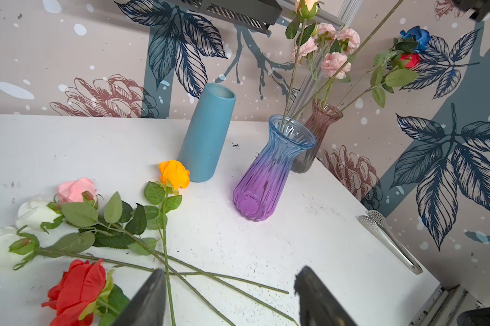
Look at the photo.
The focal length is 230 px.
**Question:** What is the true length of the matte blue cylindrical vase, not its size in pixels? (in cm)
**Answer:** 22.1cm

**Question:** How far should the jaws open to grab the matte blue cylindrical vase? (in cm)
**Answer:** 8.4cm

**Question:** Say how far the red rose seen at (80, 286) is from the matte blue cylindrical vase seen at (204, 139). (in cm)
**Answer:** 30.8cm

**Question:** Which object has the greater depth, the red rose seen at (80, 286) or the matte blue cylindrical vase?
**Answer:** The matte blue cylindrical vase

